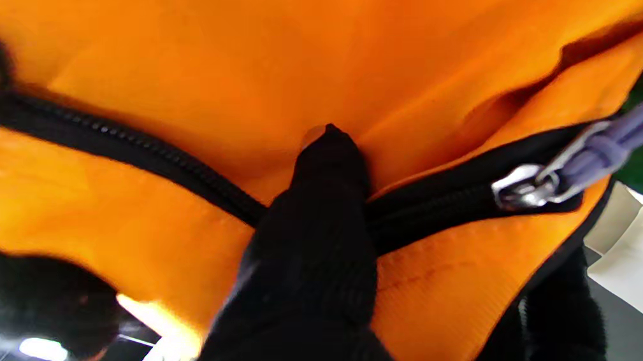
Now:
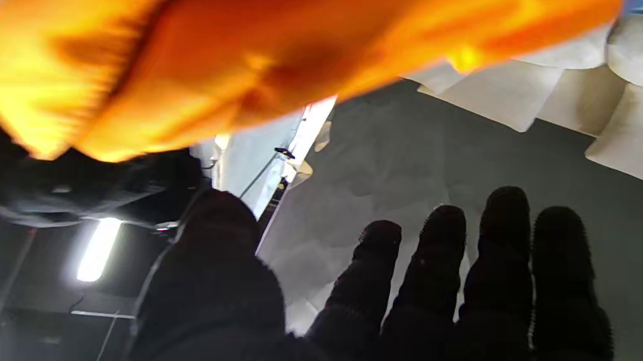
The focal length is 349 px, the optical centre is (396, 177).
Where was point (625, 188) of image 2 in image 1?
[626, 321]
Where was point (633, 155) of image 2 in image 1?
[639, 285]
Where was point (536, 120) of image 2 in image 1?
hidden
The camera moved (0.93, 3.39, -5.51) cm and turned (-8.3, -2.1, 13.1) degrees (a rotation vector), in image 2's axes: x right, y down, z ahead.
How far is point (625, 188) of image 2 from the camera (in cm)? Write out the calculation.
In image 1: (626, 321)
Lens distortion: small
Corrected for the turn = (626, 321) rotated by (8.3, 2.1, -13.1) degrees = (657, 213)
Parallax in x = 657 - 625 = 32 px
Pixels from centre = 657 - 396 = 261 px
Depth = (focal length × move right - pixels from centre × move ahead) / parallax = (349 × 0.93 - 261 × (-5.51)) / 32 = (324.57 - (-1438.11)) / 32 = 1762.68 / 32 = 55.1 cm
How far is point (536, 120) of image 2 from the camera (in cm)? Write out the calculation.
In image 1: hidden, so can't triangulate
Estimated depth ≈ 67.6 cm
